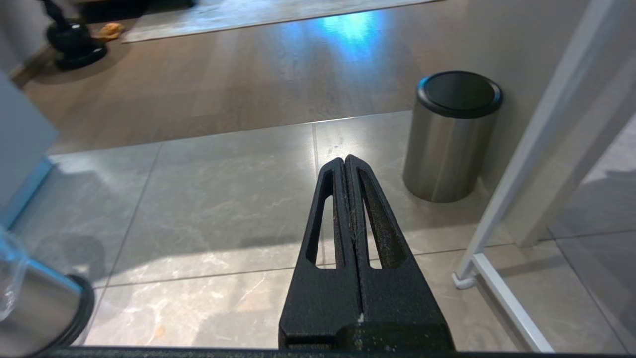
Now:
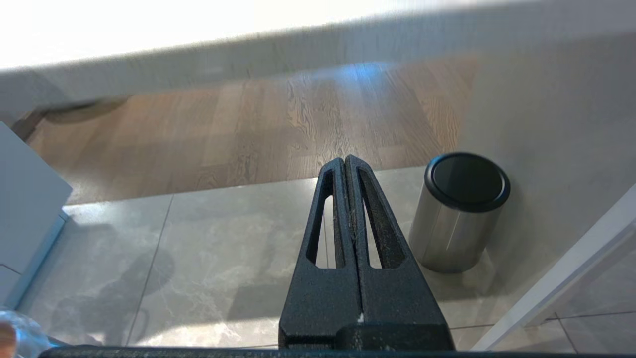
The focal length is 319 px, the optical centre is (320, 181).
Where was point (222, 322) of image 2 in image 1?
[210, 252]
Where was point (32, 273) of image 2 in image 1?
[14, 212]
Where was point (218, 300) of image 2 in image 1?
[205, 232]
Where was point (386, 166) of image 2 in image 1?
[379, 111]
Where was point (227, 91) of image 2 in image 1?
[218, 52]
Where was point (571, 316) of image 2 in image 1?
[568, 237]
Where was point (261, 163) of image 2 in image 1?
[252, 112]
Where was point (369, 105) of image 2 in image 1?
[362, 59]
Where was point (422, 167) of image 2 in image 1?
hidden
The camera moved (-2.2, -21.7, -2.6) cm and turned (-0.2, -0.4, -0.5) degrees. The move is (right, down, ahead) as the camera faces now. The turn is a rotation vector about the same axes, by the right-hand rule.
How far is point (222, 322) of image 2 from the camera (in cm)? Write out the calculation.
Match in image 1: (210, 252)
Lens distortion: small
Corrected for the turn = (210, 252) rotated by (0.2, 0.4, 0.5) degrees = (212, 250)
Shift in y = 250 - 322 = -72 px
Pixels from centre = 250 - 181 = 69 px
Depth = (focal length * move down - pixels from centre * move ahead) / shift = (319 * (-21.7) - 69 * (-2.6)) / (-72) = (-6922.3 - (-179.4)) / (-72) = -6742.9 / (-72) = 93.7 cm
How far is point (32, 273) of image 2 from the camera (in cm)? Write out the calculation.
Match in image 1: (14, 212)
Lens distortion: small
Corrected for the turn = (14, 212) rotated by (0.2, 0.4, 0.5) degrees = (18, 208)
Shift in y = 208 - 273 = -65 px
Pixels from centre = 208 - 181 = 27 px
Depth = (focal length * move down - pixels from centre * move ahead) / shift = (319 * (-21.7) - 27 * (-2.6)) / (-65) = (-6922.3 - (-70.2)) / (-65) = -6852.1 / (-65) = 105.4 cm
